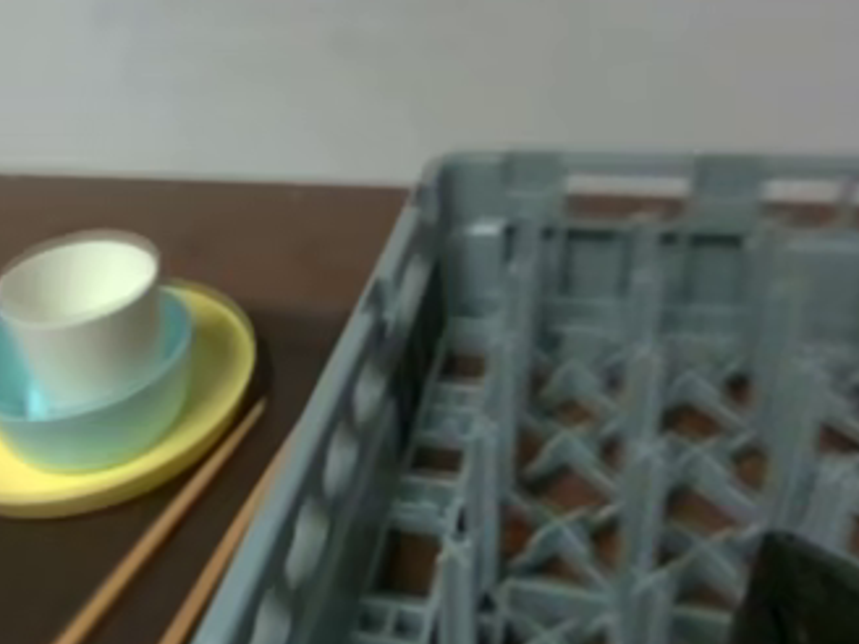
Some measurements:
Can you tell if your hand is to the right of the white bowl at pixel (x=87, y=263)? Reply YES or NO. YES
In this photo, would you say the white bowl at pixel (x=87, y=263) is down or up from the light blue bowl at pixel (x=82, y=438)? up
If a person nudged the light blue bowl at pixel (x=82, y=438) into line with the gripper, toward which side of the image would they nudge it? right
